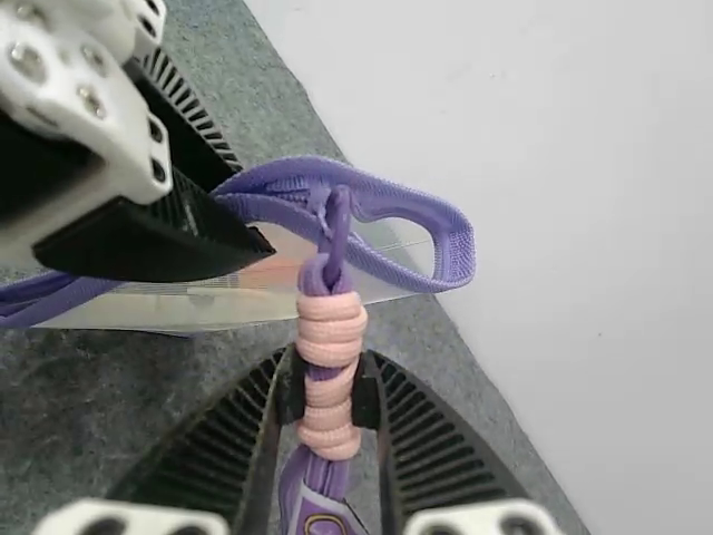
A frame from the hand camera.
**Question:** Please give distance of the pouch located at column 345, row 223 from the spot at column 323, row 155. I need it in centimeters. Number only.
**Answer:** 41.8

**Question:** The pouch located at column 345, row 223 or the spot at column 238, row 480: which one is nearer the camera?
**Answer:** spot at column 238, row 480

**Question:** Work out whether the spot at column 426, row 412 or the spot at column 563, row 465 is the more distant one.
**Answer:** spot at column 563, row 465

**Question:** Taking the spot at column 62, row 354 as the closer one, how much farther is the spot at column 569, row 336? I need it in centimeters. Number only.
**Answer:** 22.0

**Question:** Where along the depth axis is the spot at column 563, row 182, counting from the camera? I need it in centimeters. Number only.
**Answer:** 46.5

**Question:** depth from camera for the spot at column 323, row 155
I need it in centimeters. Number only.
**Answer:** 53.4

**Question:** How far from the spot at column 62, row 354 is the spot at column 426, row 412? I need it in centimeters. Number only.
**Answer:** 25.6

